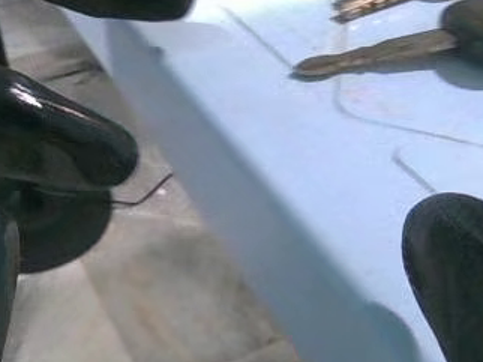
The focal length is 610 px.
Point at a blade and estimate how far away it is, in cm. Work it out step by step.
Pixel: (431, 41)
Opposite edges: (295, 71), (455, 37)
Size in the image = √((455 − 295)² + (71 − 37)²) = 164 px
True size ≈ 4.8 cm
Depth = focal length × true size ÷ size in the image = 610 × 4.8 ÷ 164 = 17.9 cm
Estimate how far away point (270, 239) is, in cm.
15.0
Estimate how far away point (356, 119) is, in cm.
16.1
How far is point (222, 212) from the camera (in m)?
0.173
